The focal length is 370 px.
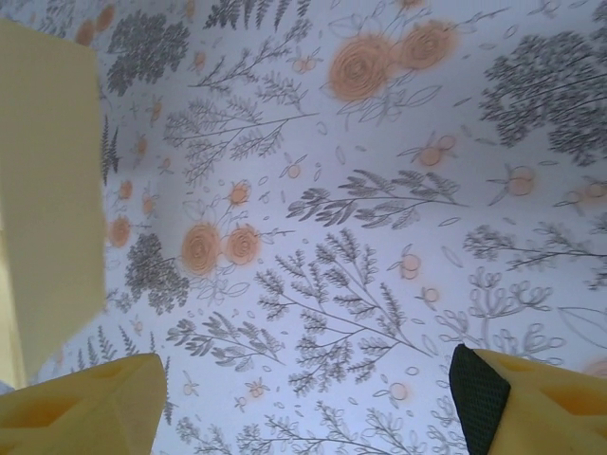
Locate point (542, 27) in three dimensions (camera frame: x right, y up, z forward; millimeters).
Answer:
(120, 102, 187)

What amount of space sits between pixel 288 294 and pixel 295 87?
5.64 inches

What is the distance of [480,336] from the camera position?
7.18 inches

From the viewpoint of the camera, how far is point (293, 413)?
22.8cm

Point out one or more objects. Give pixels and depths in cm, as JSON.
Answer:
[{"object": "paper", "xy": [47, 190], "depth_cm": 21.1}]

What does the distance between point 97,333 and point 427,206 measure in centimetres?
31.2

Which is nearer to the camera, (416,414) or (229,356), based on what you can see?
(416,414)

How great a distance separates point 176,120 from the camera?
321 millimetres

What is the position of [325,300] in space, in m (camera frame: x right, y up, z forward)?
(0.012, -0.045, 0.227)

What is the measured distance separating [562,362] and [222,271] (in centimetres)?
20.9

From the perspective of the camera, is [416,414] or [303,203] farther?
[303,203]

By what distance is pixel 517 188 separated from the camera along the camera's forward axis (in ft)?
0.60

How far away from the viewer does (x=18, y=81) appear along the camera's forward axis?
188 millimetres

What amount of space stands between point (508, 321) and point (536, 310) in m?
0.01

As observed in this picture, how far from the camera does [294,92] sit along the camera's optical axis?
260 millimetres

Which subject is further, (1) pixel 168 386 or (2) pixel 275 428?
(1) pixel 168 386

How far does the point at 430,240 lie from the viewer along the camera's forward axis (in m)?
0.20

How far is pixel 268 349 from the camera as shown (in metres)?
0.24
